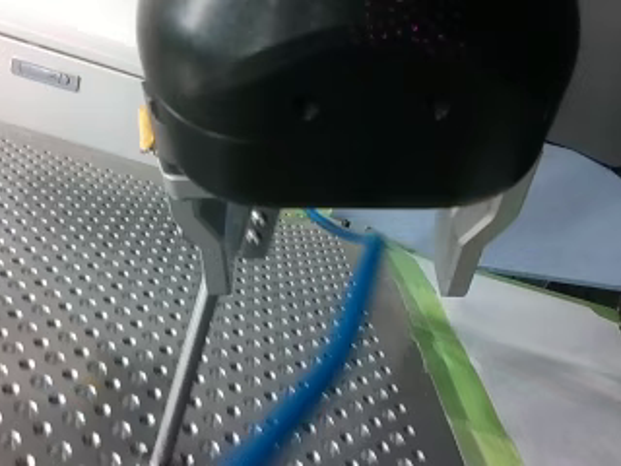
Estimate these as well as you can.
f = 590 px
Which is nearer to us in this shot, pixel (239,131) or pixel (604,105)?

pixel (239,131)

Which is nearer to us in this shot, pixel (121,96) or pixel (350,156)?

pixel (350,156)

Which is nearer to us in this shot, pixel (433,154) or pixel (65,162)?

pixel (433,154)

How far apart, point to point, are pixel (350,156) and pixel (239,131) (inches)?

0.7 inches

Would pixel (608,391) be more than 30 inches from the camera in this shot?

no

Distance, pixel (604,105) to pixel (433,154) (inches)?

46.7 inches

